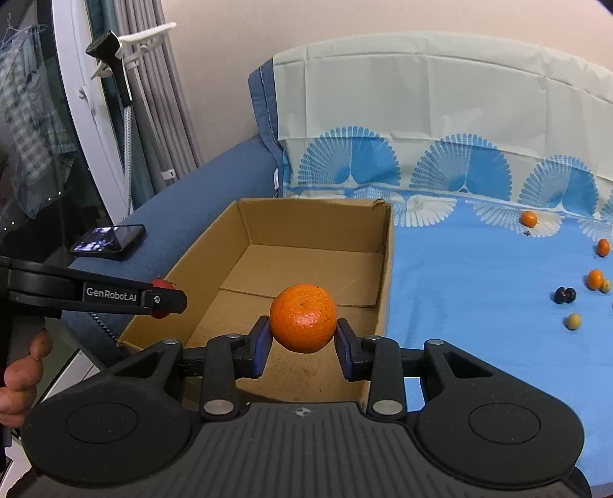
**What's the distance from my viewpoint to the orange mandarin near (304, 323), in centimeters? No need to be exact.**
Approx. 13 cm.

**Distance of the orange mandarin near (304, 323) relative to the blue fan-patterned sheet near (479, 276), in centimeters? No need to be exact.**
Approx. 44 cm.

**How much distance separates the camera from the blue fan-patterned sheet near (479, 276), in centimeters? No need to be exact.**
Approx. 44 cm.

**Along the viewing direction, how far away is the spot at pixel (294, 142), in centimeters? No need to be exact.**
Approx. 72 cm.

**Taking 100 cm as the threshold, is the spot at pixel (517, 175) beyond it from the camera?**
Nope.

